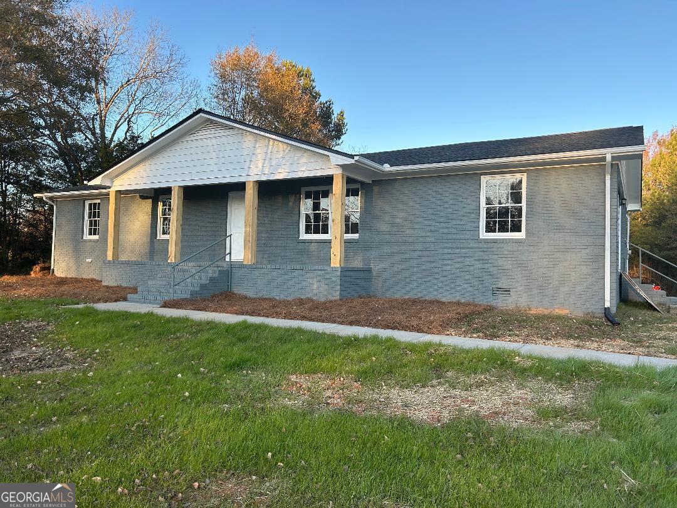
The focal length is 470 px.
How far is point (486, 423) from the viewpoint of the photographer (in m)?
3.72

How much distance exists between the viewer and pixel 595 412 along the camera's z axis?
389 centimetres

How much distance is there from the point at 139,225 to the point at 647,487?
54.5ft

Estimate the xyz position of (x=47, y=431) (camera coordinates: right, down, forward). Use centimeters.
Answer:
(-224, 136, 364)

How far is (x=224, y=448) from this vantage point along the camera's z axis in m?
3.24

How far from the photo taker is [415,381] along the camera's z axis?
4.95m

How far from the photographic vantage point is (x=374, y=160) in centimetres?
1320

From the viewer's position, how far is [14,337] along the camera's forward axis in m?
7.32

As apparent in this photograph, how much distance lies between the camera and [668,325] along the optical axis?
9.08 meters

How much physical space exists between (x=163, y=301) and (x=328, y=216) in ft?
15.9

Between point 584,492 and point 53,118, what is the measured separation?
25.2 meters

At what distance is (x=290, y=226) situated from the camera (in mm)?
13633

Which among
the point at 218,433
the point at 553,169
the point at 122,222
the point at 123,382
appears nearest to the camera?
the point at 218,433

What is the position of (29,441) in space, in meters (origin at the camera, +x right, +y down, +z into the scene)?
(-2.24, 1.36, 3.43)

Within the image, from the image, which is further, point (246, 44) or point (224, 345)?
point (246, 44)

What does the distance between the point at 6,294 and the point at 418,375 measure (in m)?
12.3

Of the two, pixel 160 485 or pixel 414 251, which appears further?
pixel 414 251

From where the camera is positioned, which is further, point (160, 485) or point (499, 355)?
point (499, 355)

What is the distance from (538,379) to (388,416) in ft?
6.65

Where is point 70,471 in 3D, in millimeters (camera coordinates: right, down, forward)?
(-1688, 1368, 2975)

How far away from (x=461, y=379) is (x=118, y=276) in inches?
497

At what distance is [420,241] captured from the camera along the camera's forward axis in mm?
11695

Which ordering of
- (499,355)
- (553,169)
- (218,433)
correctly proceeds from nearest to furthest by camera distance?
(218,433)
(499,355)
(553,169)
